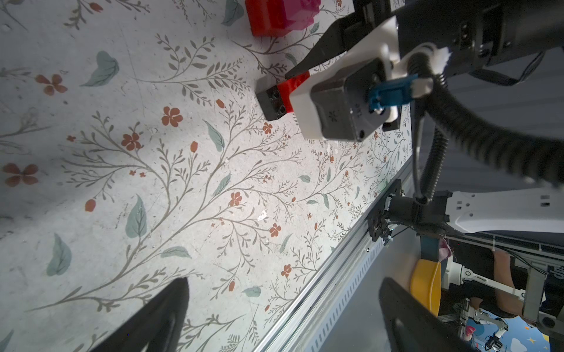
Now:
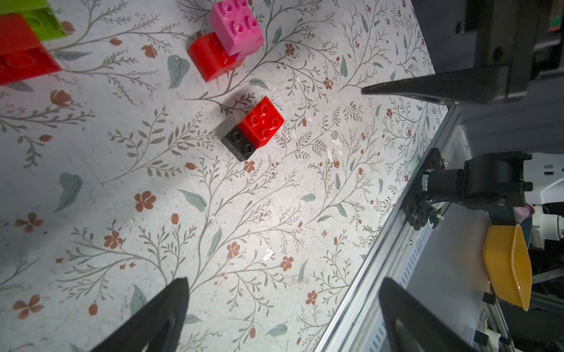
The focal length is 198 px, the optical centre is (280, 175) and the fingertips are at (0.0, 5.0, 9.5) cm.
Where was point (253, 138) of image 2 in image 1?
[287, 103]
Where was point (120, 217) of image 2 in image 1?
[144, 122]
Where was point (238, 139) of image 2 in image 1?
[275, 98]
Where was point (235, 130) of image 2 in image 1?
[275, 89]
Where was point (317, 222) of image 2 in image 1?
[306, 204]
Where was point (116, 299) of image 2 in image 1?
[116, 203]
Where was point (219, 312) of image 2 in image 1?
[208, 255]
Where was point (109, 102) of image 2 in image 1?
[166, 7]
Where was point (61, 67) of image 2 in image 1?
out of view
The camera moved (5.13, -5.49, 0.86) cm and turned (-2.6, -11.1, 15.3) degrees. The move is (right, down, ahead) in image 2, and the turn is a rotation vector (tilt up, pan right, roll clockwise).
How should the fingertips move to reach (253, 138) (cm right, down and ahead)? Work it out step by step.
In image 1: (287, 103)
Lens distortion: small
Without the rotation = (287, 103) rotated by (2.6, 11.1, -15.3) degrees = (305, 87)
Parallax in x = 305 - 253 = 52 px
Pixels from centre = 305 - 280 = 25 px
Depth = (focal length * move right - pixels from centre * move ahead) / parallax = (198 * 5.13 - 25 * 0.86) / 52 = (1015.74 - 21.5) / 52 = 994.24 / 52 = 19.1 cm
Right of the camera ~ -2.7 cm
Down from the camera ~ -3.4 cm
Offset = (right, down, depth) - fingertips = (-2.7, -3.4, 19.1) - (0.0, 5.0, 9.5) = (-2.7, -8.4, 9.6) cm
Between the fingers? no
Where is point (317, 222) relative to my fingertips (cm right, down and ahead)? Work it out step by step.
In image 1: (306, 204)
Lens distortion: small
Without the rotation = (306, 204) rotated by (2.6, 11.1, -15.3) degrees = (352, 183)
Parallax in y = 183 - 222 = -39 px
Pixels from centre = 183 - 175 = 8 px
Depth = (focal length * move down - pixels from centre * move ahead) / parallax = (198 * (-5.49) - 8 * 0.86) / (-39) = (-1087.02 - 6.88) / (-39) = -1093.9 / (-39) = 28.0 cm
Right of the camera ~ 5.3 cm
Down from the camera ~ 6.3 cm
Offset = (right, down, depth) - fingertips = (5.3, 6.3, 28.0) - (0.0, 5.0, 9.5) = (5.3, 1.3, 18.5) cm
Between the fingers? no
